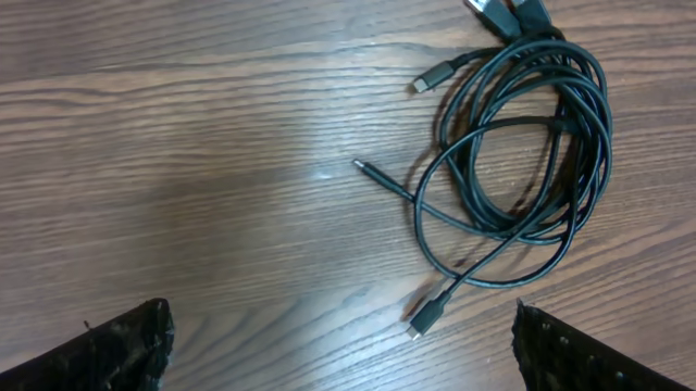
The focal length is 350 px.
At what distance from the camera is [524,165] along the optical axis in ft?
0.834

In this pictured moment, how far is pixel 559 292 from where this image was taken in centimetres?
27.6

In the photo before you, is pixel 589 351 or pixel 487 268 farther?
pixel 487 268

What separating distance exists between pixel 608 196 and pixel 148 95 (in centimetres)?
33.1

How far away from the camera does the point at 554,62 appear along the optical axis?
0.235 meters

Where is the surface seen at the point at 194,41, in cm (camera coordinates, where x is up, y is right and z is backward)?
(9.3, -9.3, -21.1)

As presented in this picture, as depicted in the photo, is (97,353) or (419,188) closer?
(97,353)

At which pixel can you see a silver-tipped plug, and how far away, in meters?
(423, 80), 0.223 meters

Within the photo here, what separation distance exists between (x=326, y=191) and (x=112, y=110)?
0.139 metres

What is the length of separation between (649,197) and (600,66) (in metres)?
0.121

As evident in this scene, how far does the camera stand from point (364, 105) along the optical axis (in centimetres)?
23.1

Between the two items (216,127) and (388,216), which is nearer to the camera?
(216,127)

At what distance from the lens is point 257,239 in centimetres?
23.5

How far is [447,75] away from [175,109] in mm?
171

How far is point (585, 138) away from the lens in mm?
244

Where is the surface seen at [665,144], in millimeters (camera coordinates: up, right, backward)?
(39, 243, -269)

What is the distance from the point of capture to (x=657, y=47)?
25.5 cm

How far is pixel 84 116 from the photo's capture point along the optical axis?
0.209m
